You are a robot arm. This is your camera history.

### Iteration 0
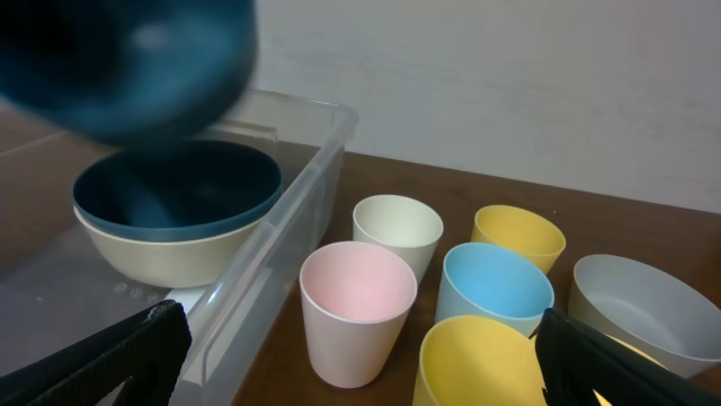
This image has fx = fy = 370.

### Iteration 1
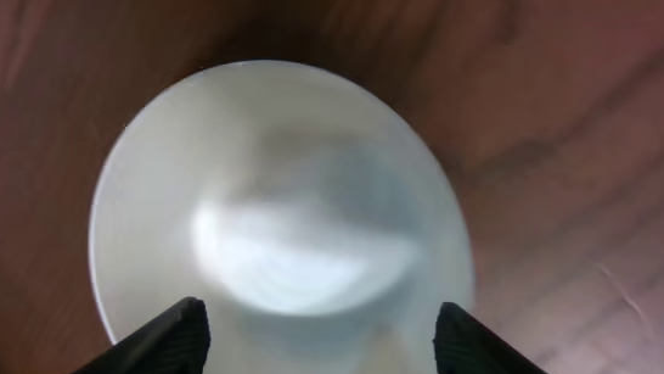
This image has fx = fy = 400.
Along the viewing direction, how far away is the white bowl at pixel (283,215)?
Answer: 13.9 cm
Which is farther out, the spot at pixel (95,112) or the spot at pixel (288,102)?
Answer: The spot at pixel (95,112)
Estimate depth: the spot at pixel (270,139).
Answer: 13.6 cm
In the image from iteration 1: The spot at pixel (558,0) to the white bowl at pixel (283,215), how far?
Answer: 11.6 cm
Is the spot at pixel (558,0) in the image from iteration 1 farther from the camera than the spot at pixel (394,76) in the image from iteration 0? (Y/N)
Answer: N
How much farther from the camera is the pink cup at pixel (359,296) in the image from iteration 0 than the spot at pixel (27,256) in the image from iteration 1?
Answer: 8.8 cm
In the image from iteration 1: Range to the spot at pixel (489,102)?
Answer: 13.9 cm
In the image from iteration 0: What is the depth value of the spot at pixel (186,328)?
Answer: 9.7 cm
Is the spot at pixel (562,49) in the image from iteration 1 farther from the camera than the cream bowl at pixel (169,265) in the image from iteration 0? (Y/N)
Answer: N
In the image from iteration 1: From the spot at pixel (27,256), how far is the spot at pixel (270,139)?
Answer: 16.1 cm
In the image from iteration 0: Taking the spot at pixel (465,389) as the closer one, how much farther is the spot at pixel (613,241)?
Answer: 24.6 cm
